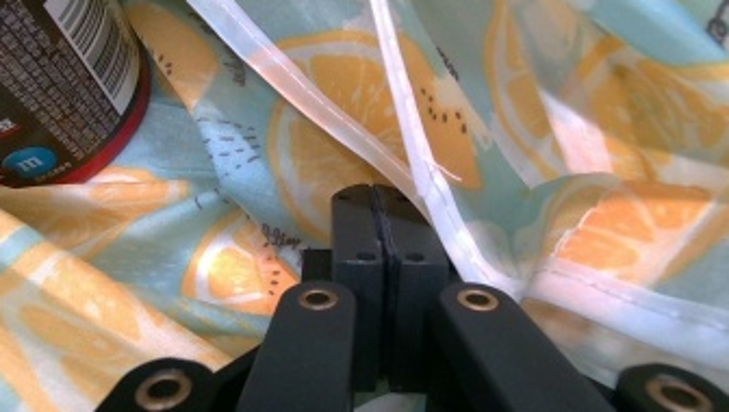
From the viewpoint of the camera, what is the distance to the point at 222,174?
9.7 centimetres

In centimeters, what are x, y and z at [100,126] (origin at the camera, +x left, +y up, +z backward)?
(6.3, 1.9, -10.8)

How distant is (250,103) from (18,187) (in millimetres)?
61

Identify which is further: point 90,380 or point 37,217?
point 37,217

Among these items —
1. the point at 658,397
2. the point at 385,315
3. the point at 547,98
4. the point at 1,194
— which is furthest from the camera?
the point at 547,98

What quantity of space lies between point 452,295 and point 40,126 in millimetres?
90

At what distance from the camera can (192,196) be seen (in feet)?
0.321

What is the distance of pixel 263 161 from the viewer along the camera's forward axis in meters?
0.097

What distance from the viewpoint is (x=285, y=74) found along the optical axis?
9.1 centimetres

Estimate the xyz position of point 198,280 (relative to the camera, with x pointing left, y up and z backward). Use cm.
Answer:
(3.3, -1.5, -9.3)

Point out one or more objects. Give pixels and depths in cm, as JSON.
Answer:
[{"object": "can", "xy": [1, 55], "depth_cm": 8.0}]

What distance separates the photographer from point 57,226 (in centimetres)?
9.4

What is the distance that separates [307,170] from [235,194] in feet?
0.052

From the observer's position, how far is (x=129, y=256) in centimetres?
9.2

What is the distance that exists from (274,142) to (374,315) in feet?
0.138

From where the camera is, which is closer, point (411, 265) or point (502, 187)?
point (411, 265)

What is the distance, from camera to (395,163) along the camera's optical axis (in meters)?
0.094

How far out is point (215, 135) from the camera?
3.84 inches
